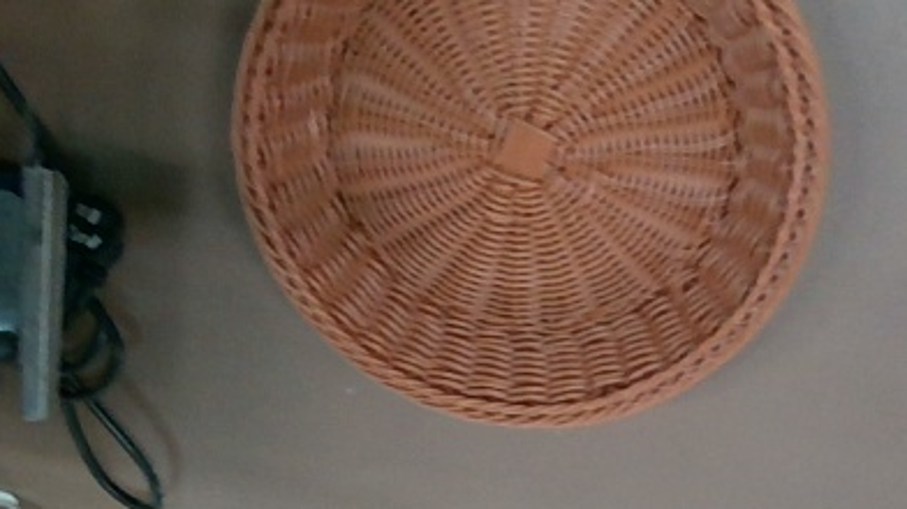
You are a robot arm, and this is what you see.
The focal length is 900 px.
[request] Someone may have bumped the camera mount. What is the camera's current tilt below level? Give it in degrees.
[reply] approx. 66°
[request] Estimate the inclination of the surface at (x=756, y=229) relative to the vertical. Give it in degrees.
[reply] approx. 31°
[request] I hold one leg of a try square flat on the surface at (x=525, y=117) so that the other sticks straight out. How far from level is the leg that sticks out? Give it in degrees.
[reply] approx. 89°
